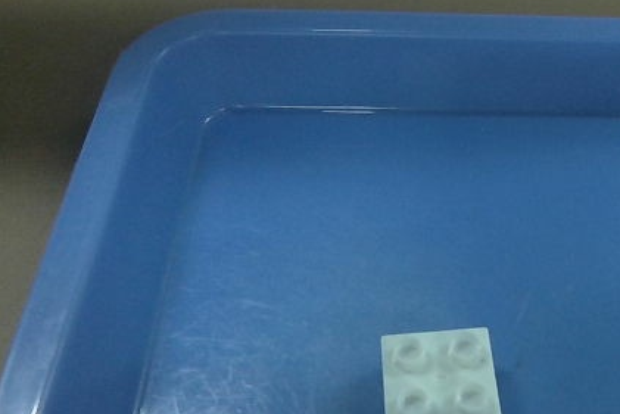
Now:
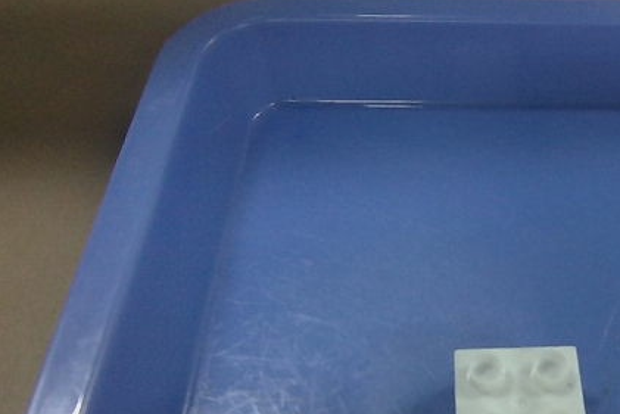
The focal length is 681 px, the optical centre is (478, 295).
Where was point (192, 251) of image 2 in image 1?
[147, 243]
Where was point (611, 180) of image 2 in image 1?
[532, 179]
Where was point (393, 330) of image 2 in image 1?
[332, 314]
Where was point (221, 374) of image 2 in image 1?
[174, 354]
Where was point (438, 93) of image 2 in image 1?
[376, 100]
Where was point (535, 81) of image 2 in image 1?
[464, 90]
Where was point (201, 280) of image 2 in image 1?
[155, 270]
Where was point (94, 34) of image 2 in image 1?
[53, 43]
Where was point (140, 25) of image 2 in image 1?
[97, 35]
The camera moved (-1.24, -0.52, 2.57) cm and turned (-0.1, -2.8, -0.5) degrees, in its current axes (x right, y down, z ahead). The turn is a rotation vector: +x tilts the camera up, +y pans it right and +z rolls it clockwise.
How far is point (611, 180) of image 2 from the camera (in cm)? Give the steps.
In image 1: (532, 179)
Lens distortion: small
Without the rotation = (532, 179) rotated by (0.1, 2.8, 0.5) degrees = (567, 178)
Parallax in x = 567 - 611 = -44 px
Pixels from centre = 567 - 478 = 89 px
Depth = (focal length × move right - pixels from centre × move ahead) / parallax = (681 × (-1.24) - 89 × 2.57) / (-44) = (-844.44 - 228.73) / (-44) = -1073.17 / (-44) = 24.4 cm
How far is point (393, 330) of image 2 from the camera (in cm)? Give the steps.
In image 1: (332, 314)
Lens distortion: small
Without the rotation = (332, 314) rotated by (0.1, 2.8, 0.5) degrees = (366, 312)
Parallax in x = 366 - 393 = -27 px
Pixels from centre = 366 - 478 = -112 px
Depth = (focal length × move right - pixels from centre × move ahead) / parallax = (681 × (-1.24) - (-112) × 2.57) / (-27) = (-844.44 - (-287.84)) / (-27) = -556.6 / (-27) = 20.6 cm
